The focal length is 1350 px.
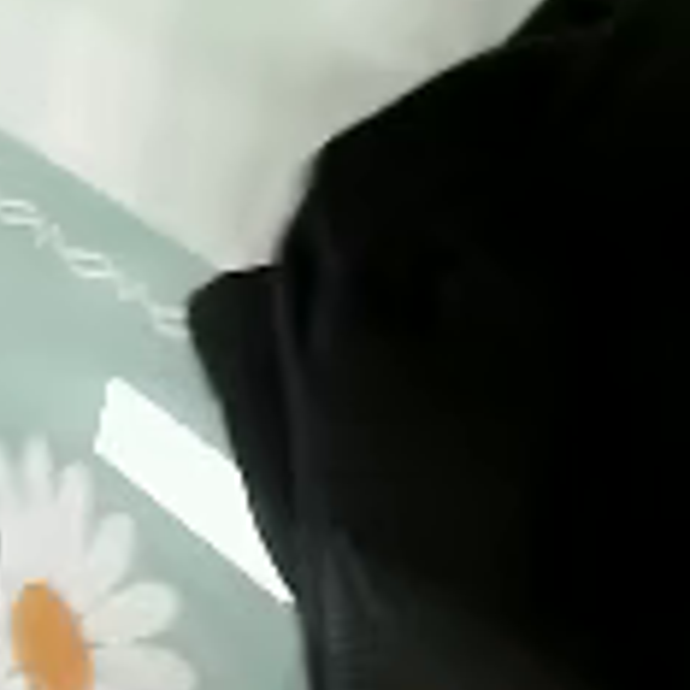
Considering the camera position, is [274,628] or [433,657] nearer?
[433,657]

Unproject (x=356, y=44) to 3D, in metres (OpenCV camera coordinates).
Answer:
(0.002, -0.063, 0.283)

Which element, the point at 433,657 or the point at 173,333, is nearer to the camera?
the point at 433,657

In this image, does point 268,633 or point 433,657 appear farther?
point 268,633

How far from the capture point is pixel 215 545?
341 mm

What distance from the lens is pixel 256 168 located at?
30.9cm

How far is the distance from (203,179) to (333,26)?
0.06m

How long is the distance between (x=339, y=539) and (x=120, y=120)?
17.6cm

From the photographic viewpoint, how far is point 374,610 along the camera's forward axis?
0.17 meters

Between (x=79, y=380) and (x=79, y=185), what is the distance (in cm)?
5.5

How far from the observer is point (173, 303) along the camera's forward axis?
0.34 metres

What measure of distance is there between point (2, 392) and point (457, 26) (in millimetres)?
197

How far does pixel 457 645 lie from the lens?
0.514ft

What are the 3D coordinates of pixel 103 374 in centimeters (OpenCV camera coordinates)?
(-6.5, 0.8, 36.2)

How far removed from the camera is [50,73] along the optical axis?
35.8cm

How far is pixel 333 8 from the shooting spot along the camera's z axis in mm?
285

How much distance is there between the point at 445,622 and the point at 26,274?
0.802ft

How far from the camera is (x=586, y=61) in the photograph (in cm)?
23.3

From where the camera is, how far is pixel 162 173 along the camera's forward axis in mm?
333

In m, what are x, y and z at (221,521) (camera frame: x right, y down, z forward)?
(-0.031, 0.044, 0.338)

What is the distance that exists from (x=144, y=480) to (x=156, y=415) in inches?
0.77
